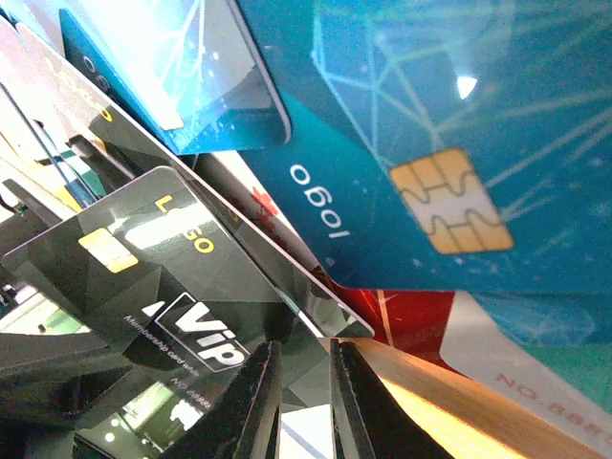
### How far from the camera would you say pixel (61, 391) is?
13.2 cm

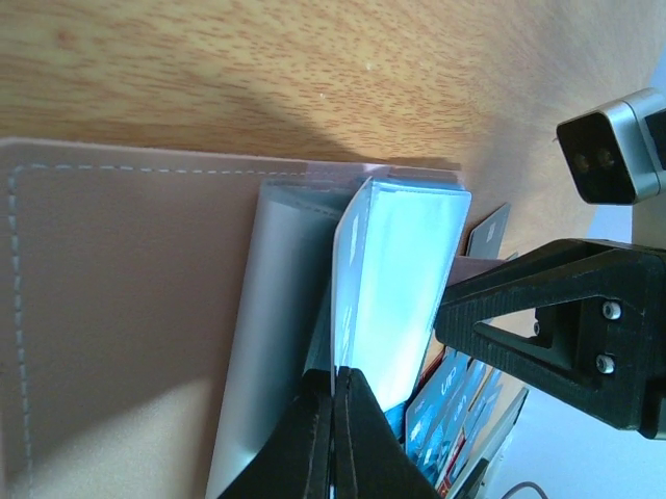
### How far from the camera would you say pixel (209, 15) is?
7.0 cm

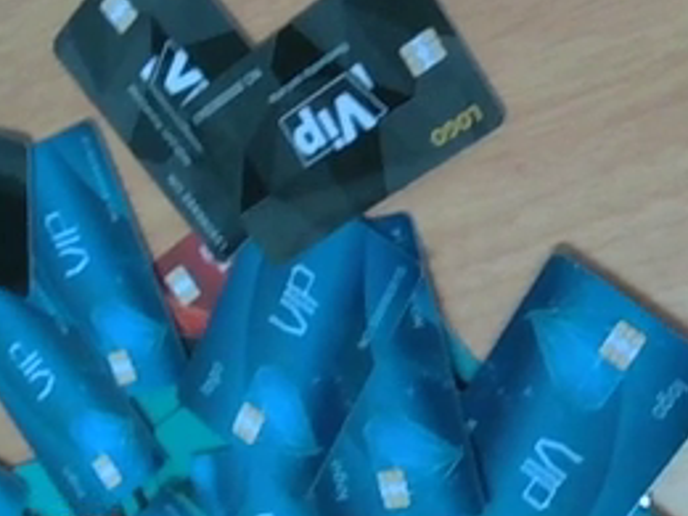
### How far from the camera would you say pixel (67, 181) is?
33.8 cm

